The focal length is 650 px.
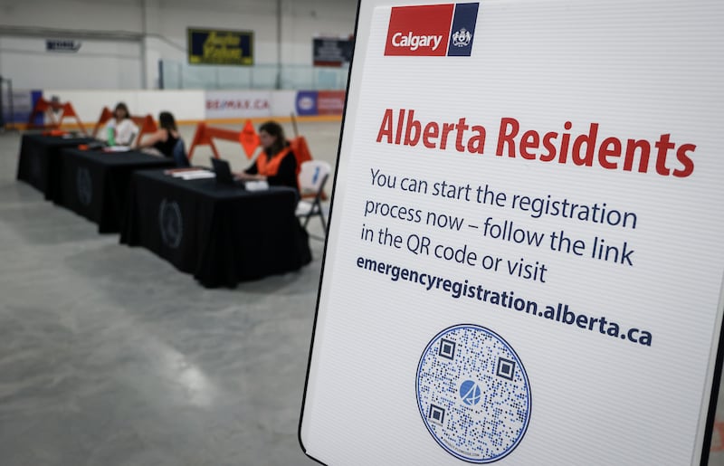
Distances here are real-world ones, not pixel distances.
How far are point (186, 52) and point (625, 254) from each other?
18.9 meters

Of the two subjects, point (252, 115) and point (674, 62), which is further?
point (252, 115)

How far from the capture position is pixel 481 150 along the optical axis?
122cm

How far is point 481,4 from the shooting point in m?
1.21

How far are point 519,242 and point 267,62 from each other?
65.5ft

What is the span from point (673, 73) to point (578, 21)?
185mm

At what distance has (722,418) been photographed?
120 inches

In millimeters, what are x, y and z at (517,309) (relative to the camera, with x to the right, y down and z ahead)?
(285, 141, 1188)

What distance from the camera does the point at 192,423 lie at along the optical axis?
2877mm

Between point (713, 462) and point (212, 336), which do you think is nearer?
point (713, 462)

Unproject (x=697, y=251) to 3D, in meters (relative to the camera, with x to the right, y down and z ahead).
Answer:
(0.52, 0.03, 1.00)

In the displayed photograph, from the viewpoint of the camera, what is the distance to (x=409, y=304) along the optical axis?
4.33 ft

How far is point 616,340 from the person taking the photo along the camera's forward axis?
1080mm

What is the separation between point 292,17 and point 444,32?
67.2ft

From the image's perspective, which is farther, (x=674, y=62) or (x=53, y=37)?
(x=53, y=37)

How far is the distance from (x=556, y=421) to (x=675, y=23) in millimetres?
687

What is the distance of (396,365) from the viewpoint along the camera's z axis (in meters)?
1.33

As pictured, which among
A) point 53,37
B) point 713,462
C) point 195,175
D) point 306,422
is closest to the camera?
point 306,422

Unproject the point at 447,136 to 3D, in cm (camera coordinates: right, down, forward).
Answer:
(17, -19, 126)

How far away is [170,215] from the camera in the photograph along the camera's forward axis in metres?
5.01

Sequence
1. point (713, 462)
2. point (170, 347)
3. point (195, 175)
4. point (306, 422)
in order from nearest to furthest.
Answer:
1. point (306, 422)
2. point (713, 462)
3. point (170, 347)
4. point (195, 175)

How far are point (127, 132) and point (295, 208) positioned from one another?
429 centimetres

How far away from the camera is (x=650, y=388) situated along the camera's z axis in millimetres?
1045
